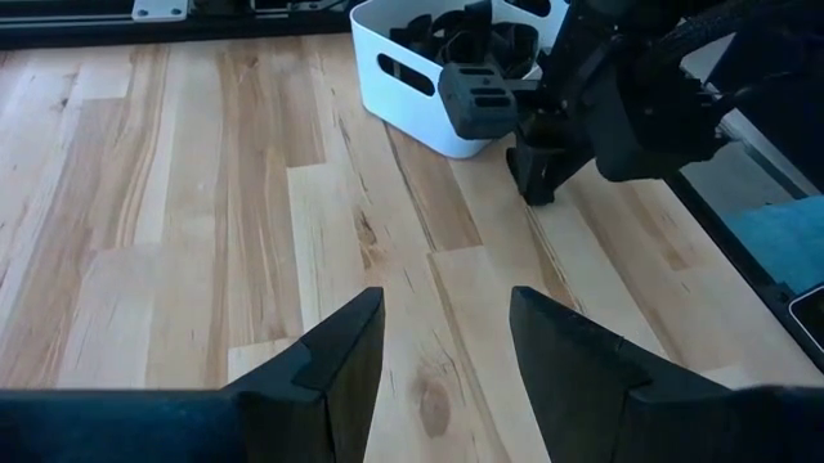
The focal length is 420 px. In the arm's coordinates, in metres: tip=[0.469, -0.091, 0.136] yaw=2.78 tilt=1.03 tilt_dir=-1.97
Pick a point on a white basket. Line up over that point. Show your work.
White basket: at (399, 103)
Where the gripper would land: (418, 441)
Offset right in the picture ~ -0.016 m
Offset up in the picture ~ 0.248 m
Picture right, in the arm's axes = (cos(yaw), sin(yaw)) = (cos(2.78), sin(2.78)) = (-0.935, 0.354)
Picture up, in the arm's axes = (-sin(yaw), cos(yaw)) = (-0.354, -0.935)
Move = offset right * picture right + offset up * picture up = -0.016 * (-0.935, 0.354) + 0.248 * (-0.354, -0.935) = (-0.073, -0.238) m
Goal = tip + move = (0.469, -0.091) + (-0.073, -0.238) = (0.396, -0.329) m
Length of the move = sqrt((-0.073)**2 + (-0.238)**2) = 0.249 m
Lined up before the move (within 0.02 m)? 0.249 >= 0.02, so no
